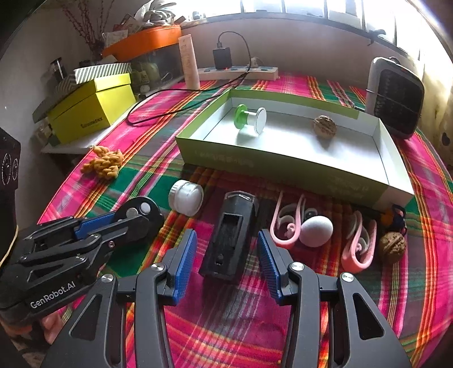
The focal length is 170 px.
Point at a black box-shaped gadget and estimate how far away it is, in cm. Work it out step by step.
Location: (231, 235)
Edges: (214, 230), (249, 242)
Size in pixels = √((249 - 214)² + (242 - 230)²) = 37 px
Actual size ≈ 2.4 cm
Depth = focal length × actual size / size in pixels = 170 × 2.4 / 37 = 11.0 cm
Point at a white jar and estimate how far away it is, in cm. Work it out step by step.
Location: (186, 198)
Edges: (169, 192), (202, 203)
Size in pixels = √((202 - 169)² + (203 - 192)²) = 35 px
Actual size ≈ 2.8 cm
Depth = focal length × actual size / size in pixels = 170 × 2.8 / 35 = 13.6 cm
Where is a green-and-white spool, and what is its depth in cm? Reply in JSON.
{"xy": [250, 119], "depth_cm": 19.2}
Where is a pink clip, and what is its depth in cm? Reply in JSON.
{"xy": [286, 224], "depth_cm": 12.0}
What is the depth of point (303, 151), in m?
0.18
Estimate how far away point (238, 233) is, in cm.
10.8
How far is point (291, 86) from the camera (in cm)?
33.1
